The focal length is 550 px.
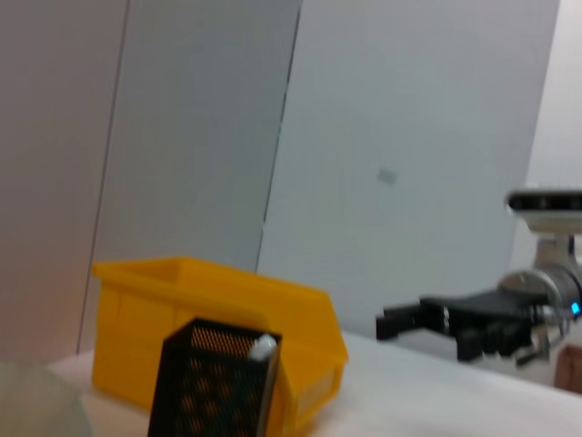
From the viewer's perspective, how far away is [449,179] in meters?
0.87

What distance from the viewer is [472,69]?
2.815 ft

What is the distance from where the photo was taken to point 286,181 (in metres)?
0.97

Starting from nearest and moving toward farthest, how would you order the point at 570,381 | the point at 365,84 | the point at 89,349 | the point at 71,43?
the point at 71,43 < the point at 89,349 < the point at 365,84 < the point at 570,381

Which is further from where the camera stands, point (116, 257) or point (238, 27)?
point (238, 27)

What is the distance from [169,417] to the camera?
363 millimetres

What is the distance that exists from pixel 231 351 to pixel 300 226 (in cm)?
54.6

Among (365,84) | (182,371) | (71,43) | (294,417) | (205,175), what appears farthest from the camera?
(365,84)

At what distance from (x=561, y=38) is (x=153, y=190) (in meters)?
2.25

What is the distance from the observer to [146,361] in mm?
496

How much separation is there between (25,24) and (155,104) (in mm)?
192

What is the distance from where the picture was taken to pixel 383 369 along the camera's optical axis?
29.04 inches

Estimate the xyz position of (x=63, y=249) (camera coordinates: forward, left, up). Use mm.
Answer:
(566, 224, -29)

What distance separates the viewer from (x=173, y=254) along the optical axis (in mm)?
741

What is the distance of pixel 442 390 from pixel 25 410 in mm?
488

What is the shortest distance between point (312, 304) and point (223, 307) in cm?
13.3

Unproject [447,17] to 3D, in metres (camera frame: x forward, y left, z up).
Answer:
(0.873, -0.255, 0.317)

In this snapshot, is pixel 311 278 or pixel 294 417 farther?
pixel 311 278

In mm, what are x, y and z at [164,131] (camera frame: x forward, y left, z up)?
(680, 147, 110)

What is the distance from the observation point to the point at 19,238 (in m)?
0.52

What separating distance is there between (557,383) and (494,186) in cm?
200.7

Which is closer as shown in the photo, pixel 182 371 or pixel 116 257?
pixel 182 371

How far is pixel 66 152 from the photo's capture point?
548mm
